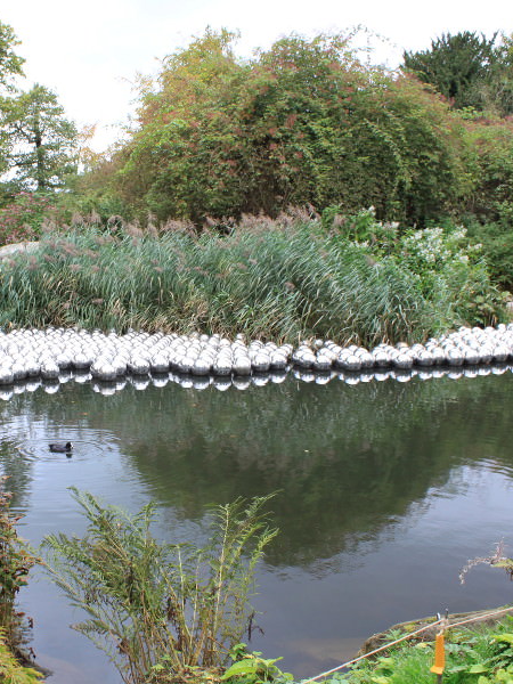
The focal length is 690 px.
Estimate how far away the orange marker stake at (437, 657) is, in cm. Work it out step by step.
Endpoints: (443, 632), (435, 683)
Real size ~ 12.1 cm
Size in the image = sqrt((443 - 435)**2 + (683 - 632)**2) = 52 px
Distance = focal length * real size / size in the image = 690 * 12.1 / 52 = 160.6 cm
